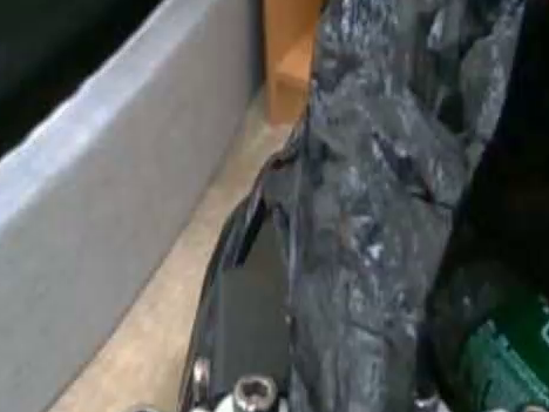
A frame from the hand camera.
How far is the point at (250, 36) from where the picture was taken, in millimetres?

775 mm

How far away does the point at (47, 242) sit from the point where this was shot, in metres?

0.487 m

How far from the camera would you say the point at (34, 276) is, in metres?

0.484 m

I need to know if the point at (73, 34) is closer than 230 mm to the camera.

no

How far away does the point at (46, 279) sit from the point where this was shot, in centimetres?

49.5 cm

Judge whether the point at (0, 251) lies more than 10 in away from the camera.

yes

